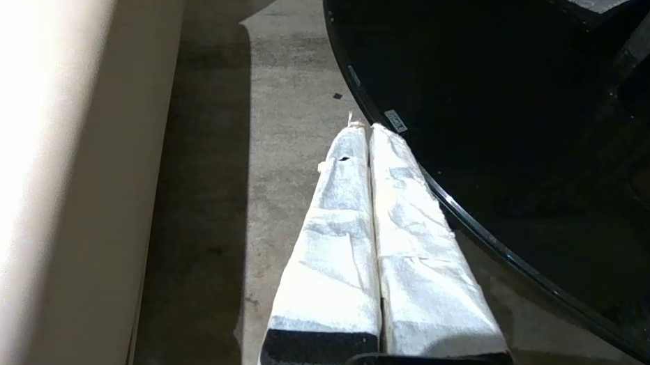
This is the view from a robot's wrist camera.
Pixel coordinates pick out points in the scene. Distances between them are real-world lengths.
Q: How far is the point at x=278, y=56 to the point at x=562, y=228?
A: ~826 mm
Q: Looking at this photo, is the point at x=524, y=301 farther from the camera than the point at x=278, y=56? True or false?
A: false
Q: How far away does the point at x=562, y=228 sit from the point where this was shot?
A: ~351 mm
